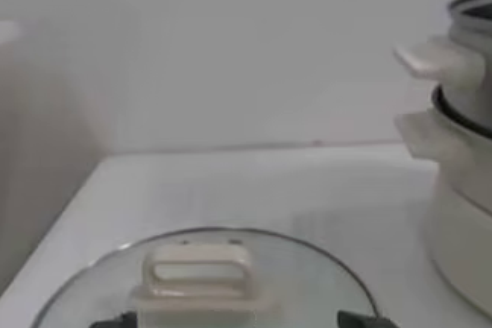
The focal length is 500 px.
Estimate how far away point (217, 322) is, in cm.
40.9
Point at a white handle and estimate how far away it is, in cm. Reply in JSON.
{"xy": [436, 59], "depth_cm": 34.5}
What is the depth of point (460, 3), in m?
0.41
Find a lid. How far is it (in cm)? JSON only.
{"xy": [236, 295], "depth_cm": 38.9}
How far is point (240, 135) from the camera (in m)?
0.73
